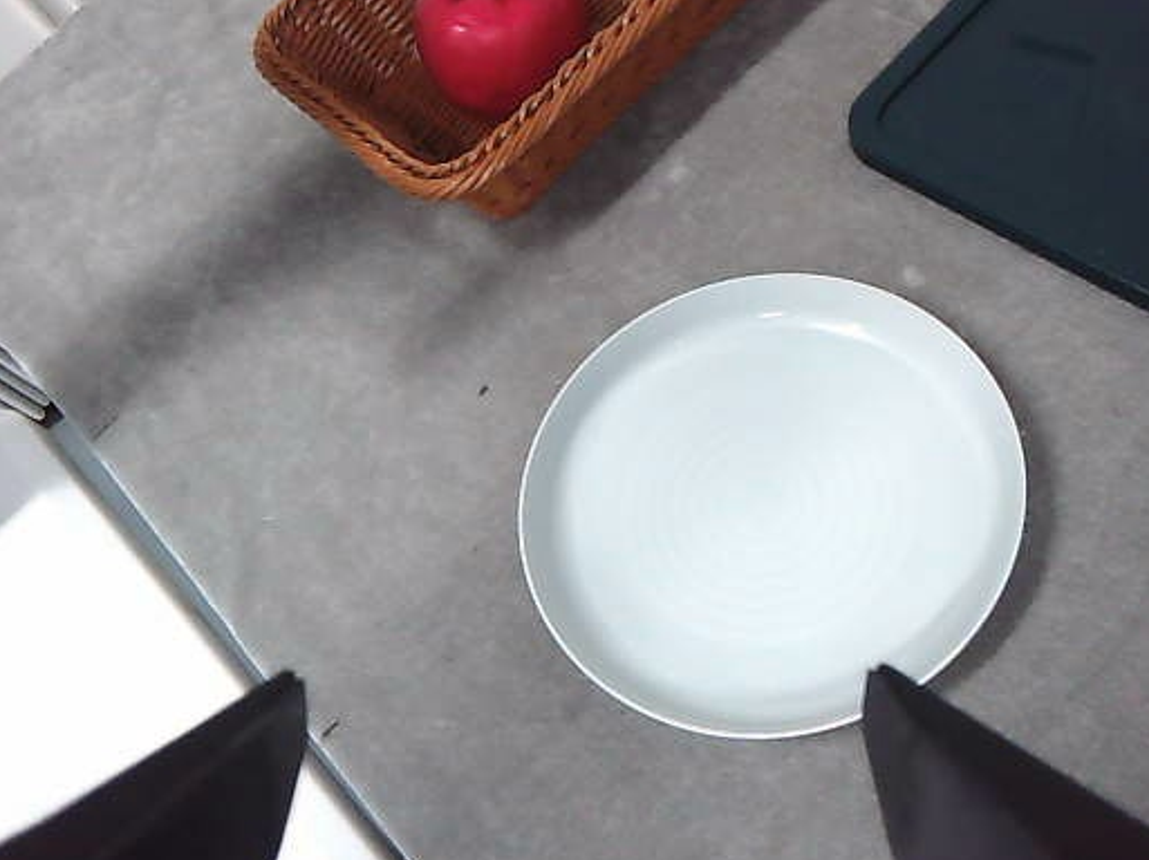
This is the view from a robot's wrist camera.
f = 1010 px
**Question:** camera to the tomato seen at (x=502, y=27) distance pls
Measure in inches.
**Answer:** In this image, the depth of the tomato seen at (x=502, y=27) is roughly 18.4in.

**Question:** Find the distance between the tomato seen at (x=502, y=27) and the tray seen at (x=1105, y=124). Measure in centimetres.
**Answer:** The tomato seen at (x=502, y=27) and the tray seen at (x=1105, y=124) sit about 26.2cm from each other.

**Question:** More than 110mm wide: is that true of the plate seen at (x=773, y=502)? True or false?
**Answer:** true

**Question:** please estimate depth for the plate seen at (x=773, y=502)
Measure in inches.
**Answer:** The plate seen at (x=773, y=502) sits 15.1in from the camera.

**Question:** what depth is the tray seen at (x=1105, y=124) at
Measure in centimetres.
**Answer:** The depth of the tray seen at (x=1105, y=124) is 40.5cm.

